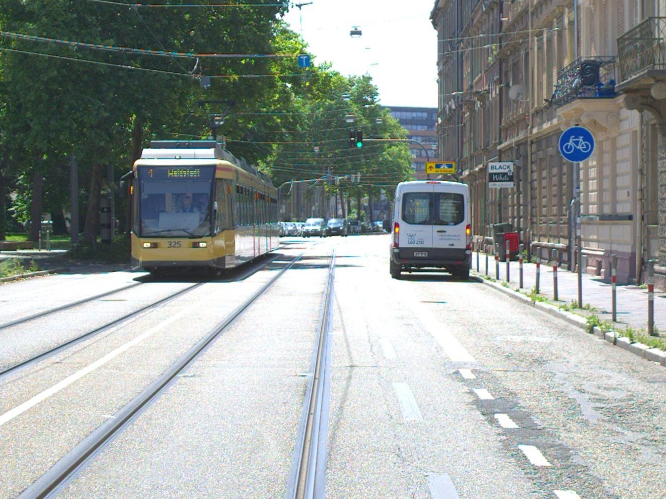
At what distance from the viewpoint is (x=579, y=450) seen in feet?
39.5

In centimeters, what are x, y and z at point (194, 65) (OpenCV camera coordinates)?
(-464, -616, 5923)

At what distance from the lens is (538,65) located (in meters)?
61.9

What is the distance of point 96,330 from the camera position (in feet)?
78.7

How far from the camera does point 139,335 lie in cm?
2296

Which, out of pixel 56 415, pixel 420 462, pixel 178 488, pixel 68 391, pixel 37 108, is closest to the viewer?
pixel 178 488

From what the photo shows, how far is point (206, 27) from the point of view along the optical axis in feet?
207

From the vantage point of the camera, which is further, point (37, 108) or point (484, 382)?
point (37, 108)

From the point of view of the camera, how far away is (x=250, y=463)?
1117cm

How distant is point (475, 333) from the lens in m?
24.0

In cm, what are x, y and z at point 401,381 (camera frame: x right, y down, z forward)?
(66, 126, 1678)

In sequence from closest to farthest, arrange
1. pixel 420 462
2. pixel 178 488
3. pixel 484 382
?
pixel 178 488 → pixel 420 462 → pixel 484 382

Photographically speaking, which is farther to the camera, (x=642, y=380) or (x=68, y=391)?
(x=642, y=380)

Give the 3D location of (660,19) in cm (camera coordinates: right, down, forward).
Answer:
(692, -483, 3709)

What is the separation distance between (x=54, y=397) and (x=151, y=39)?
44.7 meters

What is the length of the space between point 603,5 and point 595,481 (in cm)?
3623

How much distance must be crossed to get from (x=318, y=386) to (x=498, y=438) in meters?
3.79

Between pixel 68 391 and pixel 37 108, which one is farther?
pixel 37 108

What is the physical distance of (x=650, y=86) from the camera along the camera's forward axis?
3390cm

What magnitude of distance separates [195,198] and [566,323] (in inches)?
990

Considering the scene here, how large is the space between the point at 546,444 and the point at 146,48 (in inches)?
1503

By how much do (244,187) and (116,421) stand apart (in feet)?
105

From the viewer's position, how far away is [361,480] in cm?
1044
